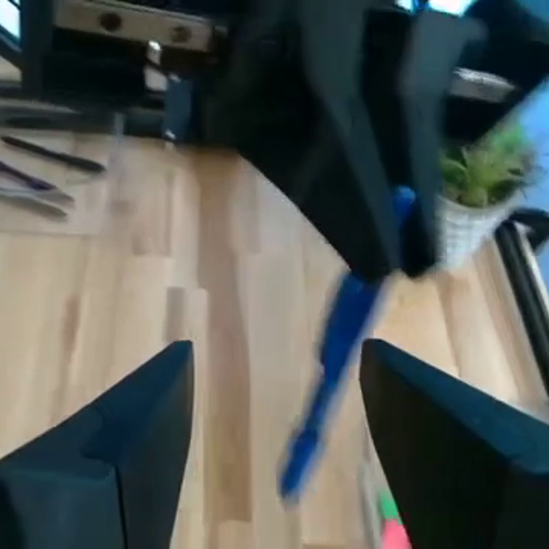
**Question:** What's the planar correction from the current tool axis to the blue pen at [357, 295], in inches? A rough figure will do.
**Answer:** Right 1 in, up 0 in.

